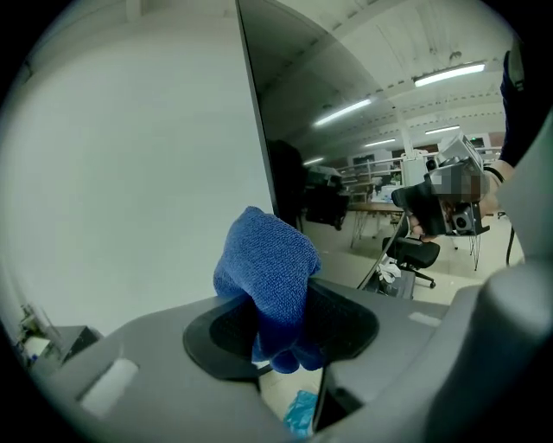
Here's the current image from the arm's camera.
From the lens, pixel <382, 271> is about 61.5 centimetres away.
